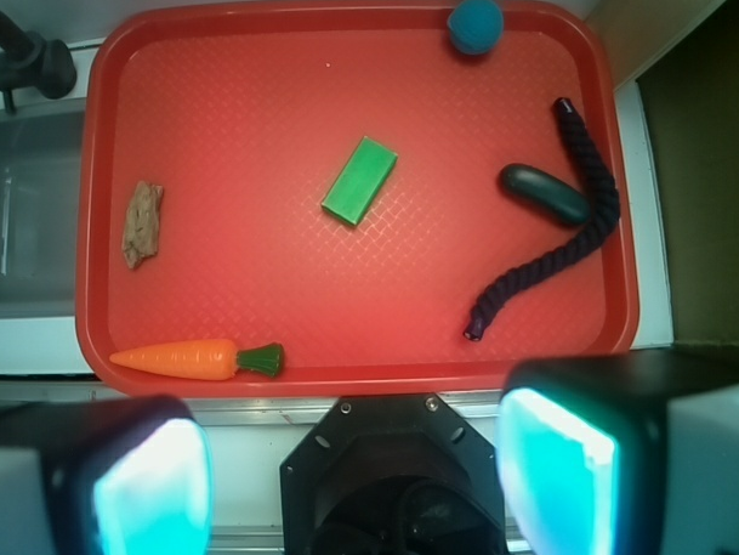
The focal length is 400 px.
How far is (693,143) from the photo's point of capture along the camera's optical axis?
0.28m

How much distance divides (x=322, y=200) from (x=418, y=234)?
0.247 feet

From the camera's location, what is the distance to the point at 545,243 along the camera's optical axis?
304mm

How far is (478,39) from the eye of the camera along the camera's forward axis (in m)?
0.29

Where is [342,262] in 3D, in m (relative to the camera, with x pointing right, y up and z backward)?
(-0.020, 0.011, -0.297)

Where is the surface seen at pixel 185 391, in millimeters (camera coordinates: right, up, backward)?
(-129, -80, -273)

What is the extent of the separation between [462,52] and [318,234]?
0.600ft

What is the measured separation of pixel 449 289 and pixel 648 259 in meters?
0.16

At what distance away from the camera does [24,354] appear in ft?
0.93

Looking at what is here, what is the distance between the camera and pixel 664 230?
309mm

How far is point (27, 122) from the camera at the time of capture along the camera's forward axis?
0.30 m

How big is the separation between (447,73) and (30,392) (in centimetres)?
40.9

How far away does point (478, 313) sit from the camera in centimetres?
27.5

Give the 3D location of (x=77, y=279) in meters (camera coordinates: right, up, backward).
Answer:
(-0.211, -0.002, -0.273)

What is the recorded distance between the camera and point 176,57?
0.31 metres

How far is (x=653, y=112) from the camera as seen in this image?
310 mm

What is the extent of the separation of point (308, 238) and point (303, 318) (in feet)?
0.20

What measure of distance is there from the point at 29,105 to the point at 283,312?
278mm
